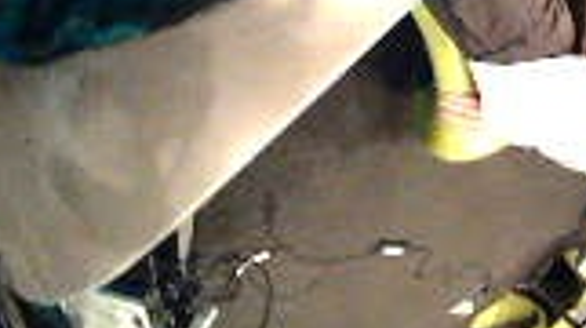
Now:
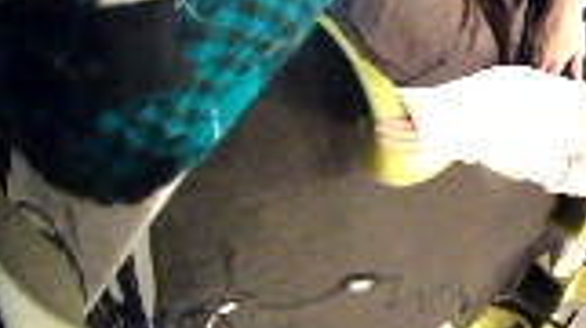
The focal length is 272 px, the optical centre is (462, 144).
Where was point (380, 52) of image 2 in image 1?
[464, 22]
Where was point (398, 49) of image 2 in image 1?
[482, 21]
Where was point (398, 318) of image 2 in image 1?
[421, 289]
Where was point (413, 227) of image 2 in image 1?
[452, 203]
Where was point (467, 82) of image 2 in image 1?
[539, 67]
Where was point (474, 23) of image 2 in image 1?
[557, 8]
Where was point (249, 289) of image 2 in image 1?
[285, 241]
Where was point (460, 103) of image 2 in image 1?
[528, 88]
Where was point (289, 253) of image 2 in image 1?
[331, 211]
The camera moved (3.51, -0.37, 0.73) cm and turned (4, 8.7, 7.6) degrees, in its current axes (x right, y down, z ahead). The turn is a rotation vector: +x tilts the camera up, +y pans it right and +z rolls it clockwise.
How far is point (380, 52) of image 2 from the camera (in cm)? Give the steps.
In image 1: (464, 22)
Lens distortion: too large to triangulate
Depth by eye ≈ 34.5 cm
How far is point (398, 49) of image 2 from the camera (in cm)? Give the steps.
In image 1: (482, 21)
Lens distortion: too large to triangulate
Depth by eye ≈ 34.8 cm
